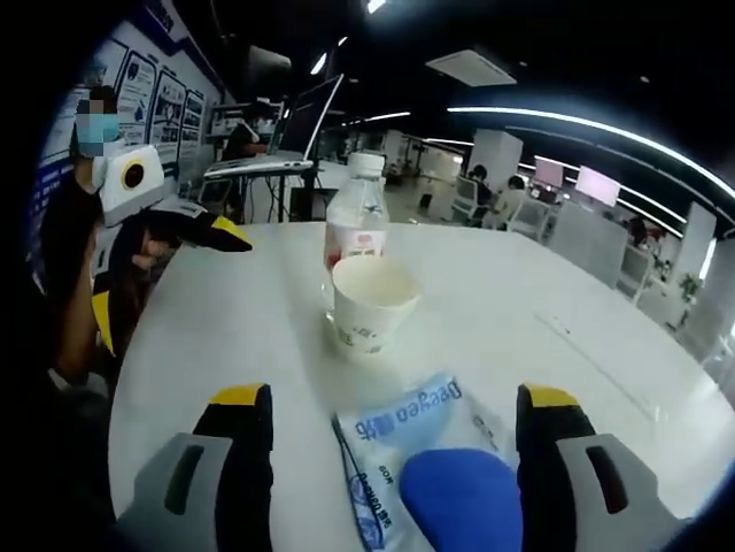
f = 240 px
How much extra distance from the camera does the point at (x=436, y=258) have compared with the point at (x=287, y=450), in m?
0.374 m

What depth would a depth sensor at the camera report for the packet at pixel (x=402, y=431), in m?
0.155 m

Could you estimate how far the point at (x=556, y=357) is from the camera, in m?
0.271 m

What's the range from the camera to the point at (x=520, y=201), in m?
2.438 m

Estimate the distance that separates the packet at pixel (x=402, y=431) and the point at (x=556, y=357). [m]
0.254 m

With the point at (x=363, y=297) as zero, what's the depth of the point at (x=493, y=217), in m?
2.710 m

